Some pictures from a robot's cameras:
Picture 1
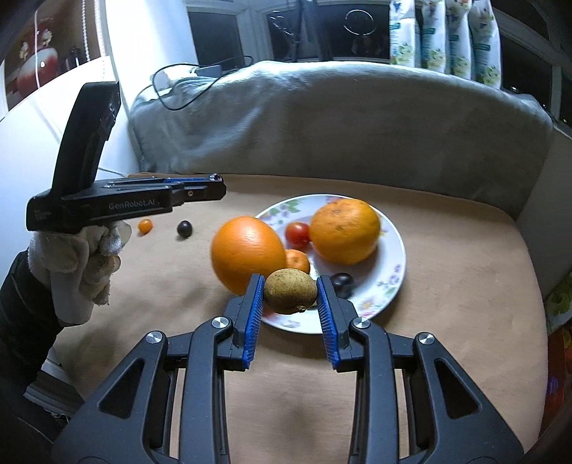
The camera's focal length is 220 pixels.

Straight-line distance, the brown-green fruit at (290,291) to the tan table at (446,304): 17.5 centimetres.
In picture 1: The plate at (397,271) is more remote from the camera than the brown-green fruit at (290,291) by 7.0 centimetres.
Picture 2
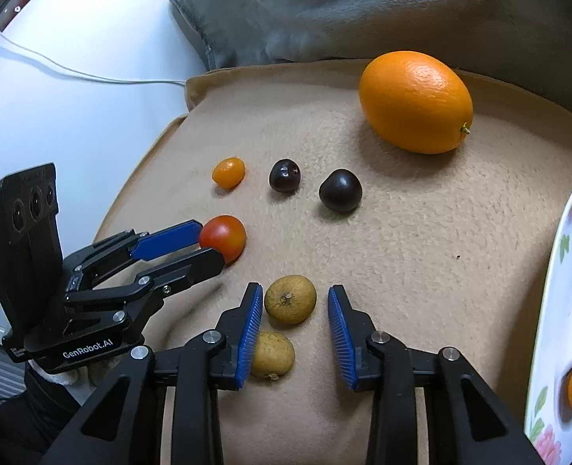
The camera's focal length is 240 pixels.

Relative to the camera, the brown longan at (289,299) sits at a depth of 11.4 centimetres.
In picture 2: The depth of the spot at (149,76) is 26.3 centimetres.
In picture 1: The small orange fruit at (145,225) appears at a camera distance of 33.5 centimetres.
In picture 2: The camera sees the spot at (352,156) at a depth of 15.7 centimetres.
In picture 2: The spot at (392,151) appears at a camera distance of 14.3 centimetres.
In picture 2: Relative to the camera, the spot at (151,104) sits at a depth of 29.1 centimetres.
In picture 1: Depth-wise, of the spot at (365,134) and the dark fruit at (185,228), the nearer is the spot at (365,134).
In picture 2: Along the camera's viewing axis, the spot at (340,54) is 18.0 centimetres out.
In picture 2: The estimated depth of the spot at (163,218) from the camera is 23.1 centimetres.
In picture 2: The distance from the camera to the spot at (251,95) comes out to 25.7 centimetres.
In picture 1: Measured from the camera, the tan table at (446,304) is 17.1 centimetres away.
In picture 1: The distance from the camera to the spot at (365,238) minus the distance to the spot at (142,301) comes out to -3.6 centimetres.
